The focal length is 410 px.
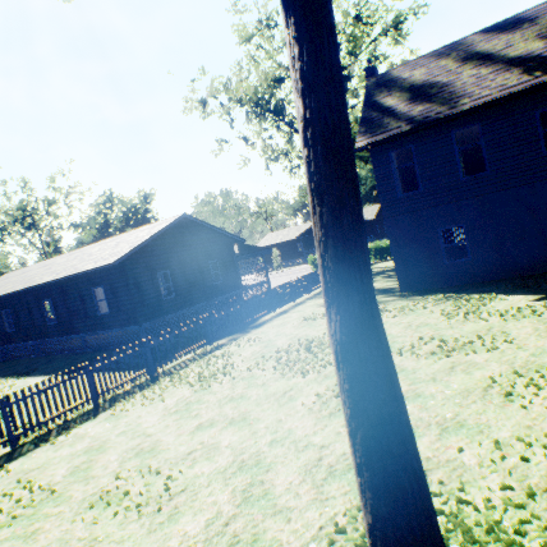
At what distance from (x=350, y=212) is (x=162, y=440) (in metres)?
6.66

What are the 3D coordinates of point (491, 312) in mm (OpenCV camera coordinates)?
(6371, 1178, 12860)

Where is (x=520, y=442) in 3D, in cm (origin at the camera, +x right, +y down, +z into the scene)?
(327, 228, 582)

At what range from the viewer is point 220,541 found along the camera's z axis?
4.84 meters

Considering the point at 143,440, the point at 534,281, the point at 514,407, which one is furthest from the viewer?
the point at 534,281

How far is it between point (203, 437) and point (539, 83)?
17.1 m

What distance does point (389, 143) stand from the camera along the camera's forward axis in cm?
1888

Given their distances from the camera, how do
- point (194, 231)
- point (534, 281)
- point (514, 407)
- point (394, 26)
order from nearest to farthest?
point (514, 407) → point (534, 281) → point (194, 231) → point (394, 26)

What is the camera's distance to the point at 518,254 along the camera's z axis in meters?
17.4

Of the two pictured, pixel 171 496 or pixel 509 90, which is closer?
pixel 171 496

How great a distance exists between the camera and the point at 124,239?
80.1 ft

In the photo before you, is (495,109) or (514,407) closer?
(514,407)

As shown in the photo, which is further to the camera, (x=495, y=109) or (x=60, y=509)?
(x=495, y=109)

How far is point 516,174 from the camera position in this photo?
55.9ft

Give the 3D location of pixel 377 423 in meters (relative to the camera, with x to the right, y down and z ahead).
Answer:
(0.91, 1.35, 3.76)

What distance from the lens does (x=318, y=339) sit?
1389cm

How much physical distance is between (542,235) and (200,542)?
17148 mm

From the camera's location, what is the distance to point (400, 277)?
19533 millimetres

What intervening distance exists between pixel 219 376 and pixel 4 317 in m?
22.5

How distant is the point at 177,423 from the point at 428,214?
14.4 m

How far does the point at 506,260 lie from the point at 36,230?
61.0 m

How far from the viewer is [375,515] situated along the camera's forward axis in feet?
12.8

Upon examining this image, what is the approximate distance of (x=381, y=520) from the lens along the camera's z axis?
384 cm
